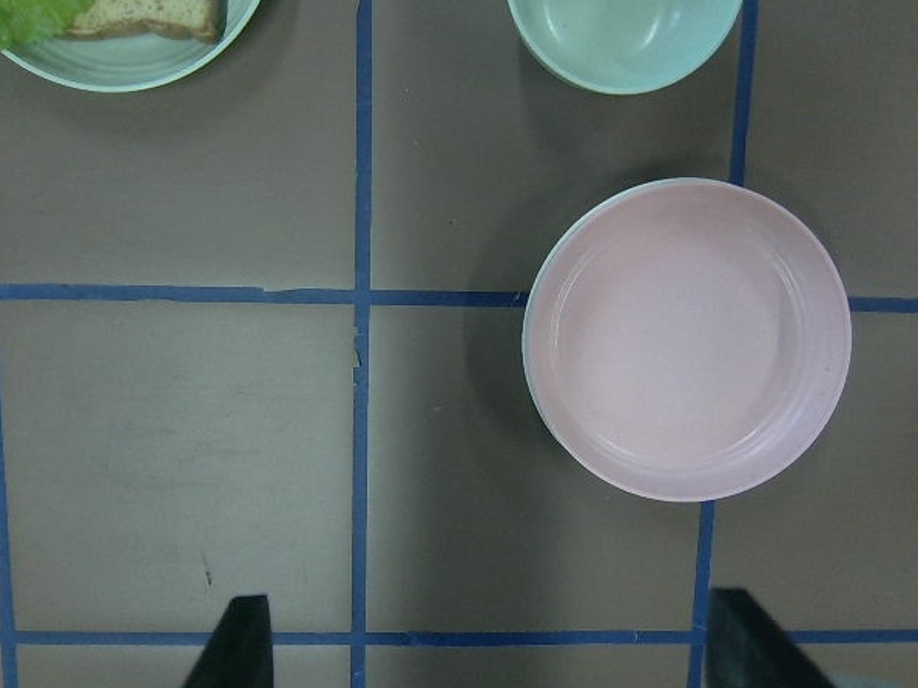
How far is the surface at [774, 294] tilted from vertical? around 71 degrees
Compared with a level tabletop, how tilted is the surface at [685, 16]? around 57 degrees
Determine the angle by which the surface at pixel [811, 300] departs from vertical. around 48 degrees
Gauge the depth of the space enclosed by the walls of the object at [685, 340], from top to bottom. around 0.026 meters
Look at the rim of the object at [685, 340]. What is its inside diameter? around 0.195 meters
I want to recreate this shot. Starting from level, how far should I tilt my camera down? around 81 degrees
